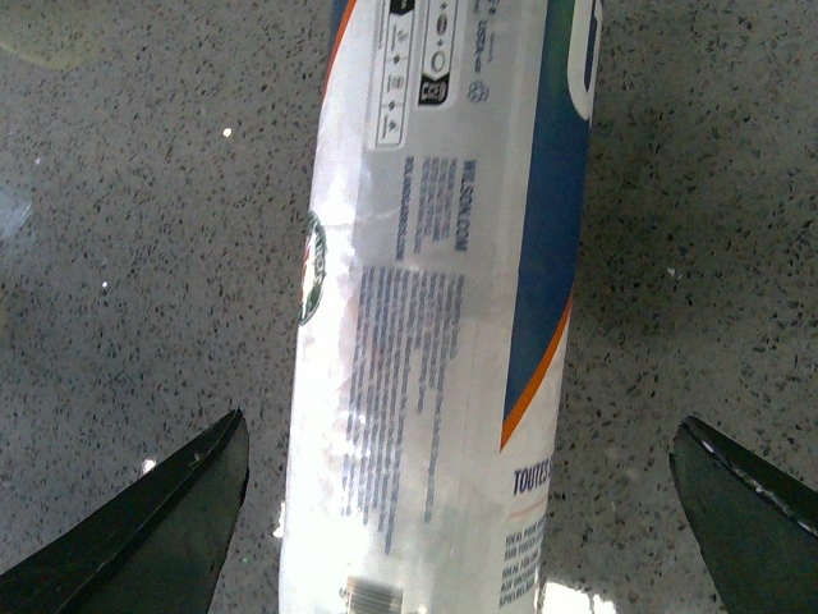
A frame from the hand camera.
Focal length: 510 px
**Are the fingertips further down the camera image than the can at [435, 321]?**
Yes.

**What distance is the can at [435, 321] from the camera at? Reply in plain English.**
Roughly 4.4 inches from the viewpoint.

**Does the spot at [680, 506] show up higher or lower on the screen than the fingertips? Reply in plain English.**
The spot at [680, 506] is lower in the image.

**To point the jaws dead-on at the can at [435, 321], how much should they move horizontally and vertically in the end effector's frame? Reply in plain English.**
Correction is 0.1 inches to the left and 0.5 inches up.

